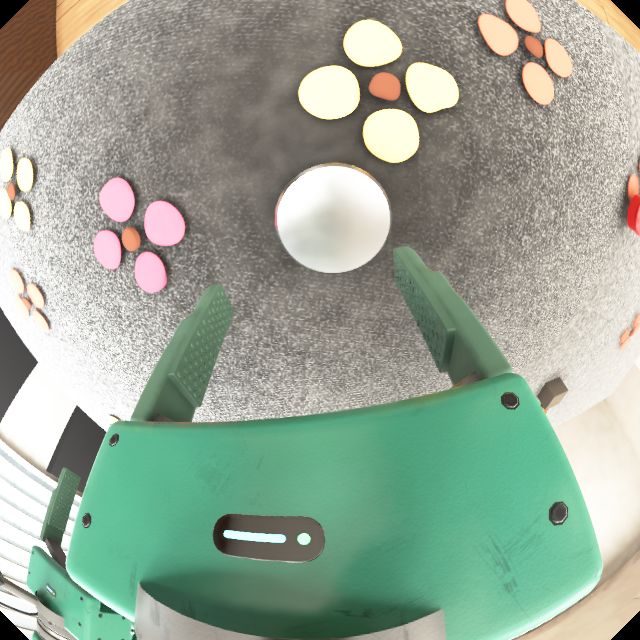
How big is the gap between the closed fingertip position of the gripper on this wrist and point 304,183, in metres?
0.103

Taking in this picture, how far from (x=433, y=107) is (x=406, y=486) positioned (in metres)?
0.281

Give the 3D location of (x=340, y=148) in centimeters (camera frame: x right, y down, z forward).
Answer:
(1.9, -16.2, 20.9)

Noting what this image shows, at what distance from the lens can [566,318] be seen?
1.135 feet

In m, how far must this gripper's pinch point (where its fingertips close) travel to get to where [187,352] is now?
0.076

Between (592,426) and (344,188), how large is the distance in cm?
487.7

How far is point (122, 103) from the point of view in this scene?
149mm

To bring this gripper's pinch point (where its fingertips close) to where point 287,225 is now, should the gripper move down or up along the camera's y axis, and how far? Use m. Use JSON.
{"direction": "up", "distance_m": 0.060}

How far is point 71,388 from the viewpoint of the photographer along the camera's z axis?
0.450 meters

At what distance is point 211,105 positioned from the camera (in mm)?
173

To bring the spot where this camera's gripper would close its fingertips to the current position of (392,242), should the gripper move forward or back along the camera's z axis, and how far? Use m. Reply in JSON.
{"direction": "forward", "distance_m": 0.126}

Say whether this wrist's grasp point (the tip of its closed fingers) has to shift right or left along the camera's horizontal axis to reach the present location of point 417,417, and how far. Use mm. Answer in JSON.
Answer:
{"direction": "right", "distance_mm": 25}

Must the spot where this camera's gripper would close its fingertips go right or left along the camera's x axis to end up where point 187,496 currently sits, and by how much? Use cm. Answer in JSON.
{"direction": "left", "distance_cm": 1.8}

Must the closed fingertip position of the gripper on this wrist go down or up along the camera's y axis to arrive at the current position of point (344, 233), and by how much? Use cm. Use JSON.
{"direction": "up", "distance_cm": 5.5}

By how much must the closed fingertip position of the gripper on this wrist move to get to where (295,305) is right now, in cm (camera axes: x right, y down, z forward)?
(-2.3, 0.4, 17.4)

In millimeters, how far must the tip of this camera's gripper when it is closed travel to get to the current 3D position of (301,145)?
155

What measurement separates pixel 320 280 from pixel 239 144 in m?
0.174

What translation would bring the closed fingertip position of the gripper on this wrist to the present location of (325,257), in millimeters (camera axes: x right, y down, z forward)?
(12, -36, 92)

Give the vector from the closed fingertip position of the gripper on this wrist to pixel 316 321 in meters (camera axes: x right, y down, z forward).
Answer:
(0.002, 0.024, 0.189)

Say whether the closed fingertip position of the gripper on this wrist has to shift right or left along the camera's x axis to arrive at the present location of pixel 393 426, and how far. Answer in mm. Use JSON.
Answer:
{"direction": "right", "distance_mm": 20}
